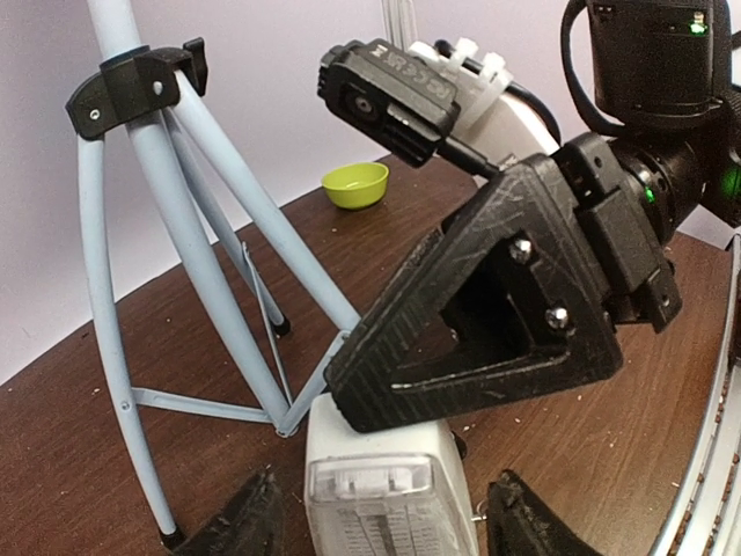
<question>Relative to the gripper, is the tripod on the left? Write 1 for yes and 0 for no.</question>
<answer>1</answer>
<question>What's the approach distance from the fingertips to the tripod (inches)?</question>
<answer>The along-axis distance from the fingertips to the tripod works out to 3.5 inches.</answer>
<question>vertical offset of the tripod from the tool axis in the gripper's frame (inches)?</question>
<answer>Aligning the fingers with the tripod, as seen in the wrist camera, takes a vertical move of 4.3 inches up.</answer>
